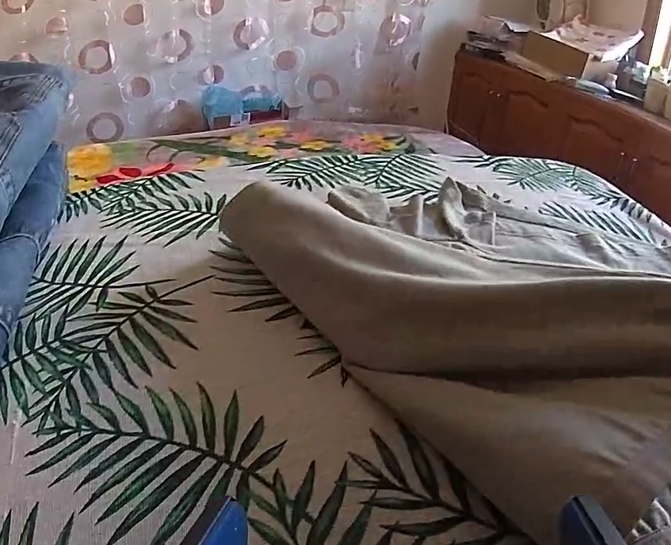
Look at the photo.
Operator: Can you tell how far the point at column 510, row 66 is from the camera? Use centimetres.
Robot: ~184.8 centimetres
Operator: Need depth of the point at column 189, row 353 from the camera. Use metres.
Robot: ~0.214 metres
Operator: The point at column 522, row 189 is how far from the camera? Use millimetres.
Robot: ~408 millimetres
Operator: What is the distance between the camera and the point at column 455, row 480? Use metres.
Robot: ~0.160 metres
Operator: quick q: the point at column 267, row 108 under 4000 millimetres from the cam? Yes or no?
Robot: Yes
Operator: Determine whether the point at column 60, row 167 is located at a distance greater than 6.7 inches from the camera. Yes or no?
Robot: Yes
